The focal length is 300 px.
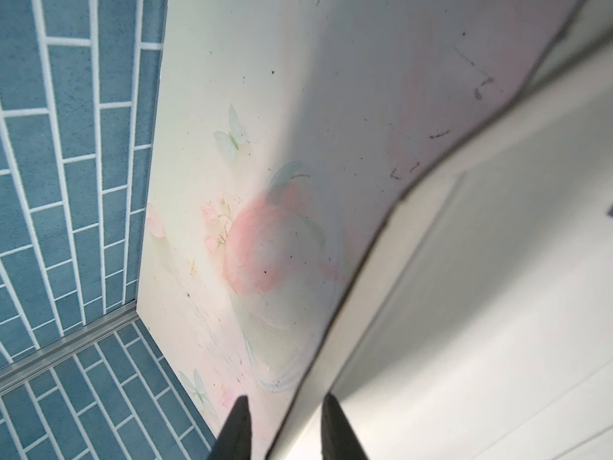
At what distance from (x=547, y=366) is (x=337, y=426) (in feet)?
0.402

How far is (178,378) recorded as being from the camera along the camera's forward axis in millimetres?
591

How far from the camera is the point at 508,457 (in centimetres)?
16.9

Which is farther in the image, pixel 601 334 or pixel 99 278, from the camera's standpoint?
pixel 99 278

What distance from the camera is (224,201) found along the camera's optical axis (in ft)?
0.984

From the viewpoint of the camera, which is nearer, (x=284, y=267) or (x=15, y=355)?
(x=284, y=267)

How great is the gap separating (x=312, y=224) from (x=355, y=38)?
119 millimetres

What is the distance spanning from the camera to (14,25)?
221mm

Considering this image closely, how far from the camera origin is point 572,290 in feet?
0.437

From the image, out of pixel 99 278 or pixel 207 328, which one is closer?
pixel 207 328

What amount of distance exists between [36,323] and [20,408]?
162 millimetres

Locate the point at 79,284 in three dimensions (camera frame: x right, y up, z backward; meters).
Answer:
(-0.402, -0.091, -0.490)

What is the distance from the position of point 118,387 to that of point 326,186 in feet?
2.100

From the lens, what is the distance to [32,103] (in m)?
0.263

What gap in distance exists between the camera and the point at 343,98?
19.0 cm

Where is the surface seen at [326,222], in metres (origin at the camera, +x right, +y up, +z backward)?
(0.014, 0.004, -0.228)

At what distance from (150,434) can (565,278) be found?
704 mm

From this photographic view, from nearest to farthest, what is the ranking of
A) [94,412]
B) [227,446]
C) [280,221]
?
[227,446], [280,221], [94,412]

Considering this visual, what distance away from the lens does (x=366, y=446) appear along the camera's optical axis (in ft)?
0.613

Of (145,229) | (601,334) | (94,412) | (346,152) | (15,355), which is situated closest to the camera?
(601,334)

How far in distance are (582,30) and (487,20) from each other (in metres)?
0.033

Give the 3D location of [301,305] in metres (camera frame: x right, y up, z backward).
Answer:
(-0.006, -0.066, -0.275)

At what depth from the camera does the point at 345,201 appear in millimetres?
211
